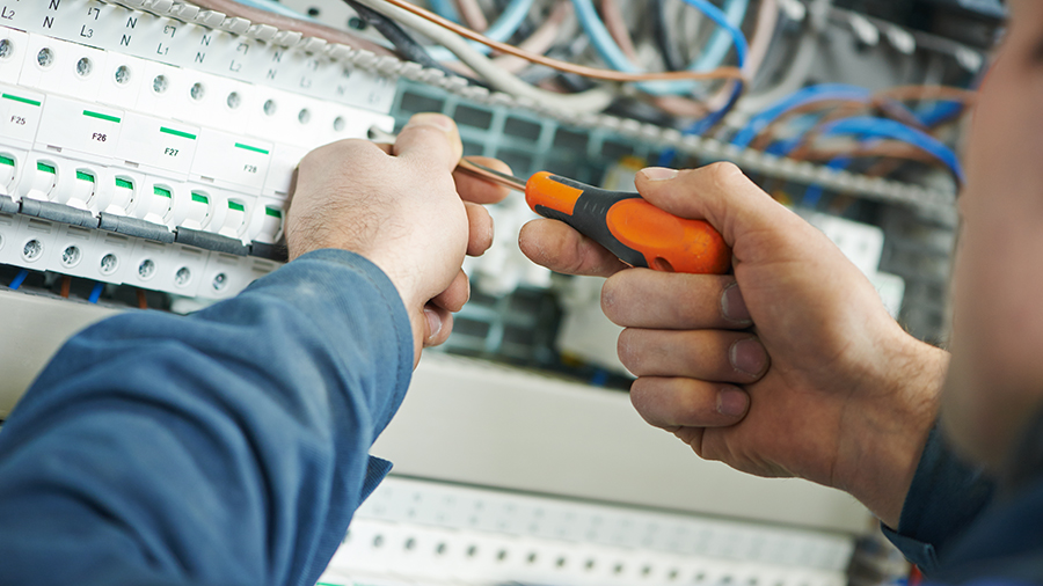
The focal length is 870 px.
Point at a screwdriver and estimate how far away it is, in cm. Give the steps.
Pixel: (612, 220)
Opposite edges: (372, 130), (730, 265)
Size in the image = sqrt((730 - 372)^2 + (265 - 130)^2) = 383 px
True size ≈ 17.5 cm
Distance = focal length * true size / size in the image = 870 * 17.5 / 383 = 39.8 cm
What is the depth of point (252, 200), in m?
0.430
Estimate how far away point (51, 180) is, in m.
0.401
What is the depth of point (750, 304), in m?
0.398
